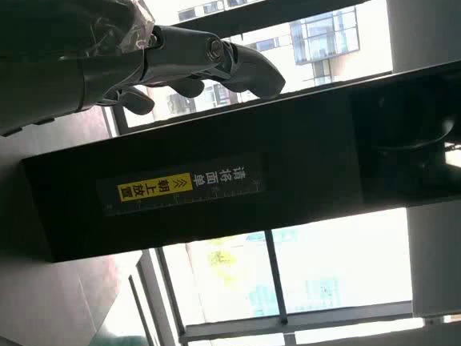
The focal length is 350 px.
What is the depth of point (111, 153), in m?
0.380
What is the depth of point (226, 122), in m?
0.355
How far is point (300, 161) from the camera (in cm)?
35.1
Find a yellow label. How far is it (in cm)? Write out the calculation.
Location: (174, 183)
Opposite edges: (118, 193), (190, 181)
Apparent size = √((190 − 118)² + (193 − 181)²) = 73 px
Real size ≈ 8.3 cm
Depth = focal length × real size / apparent size = 350 × 8.3 / 73 = 39.8 cm
